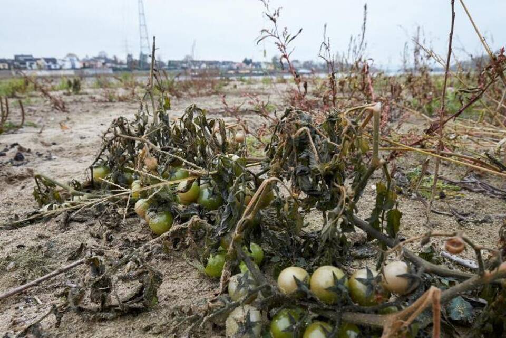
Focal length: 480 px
depth reading for the green tomato at (327, 282)	500 millimetres
width of the green tomato at (327, 282)	38 millimetres
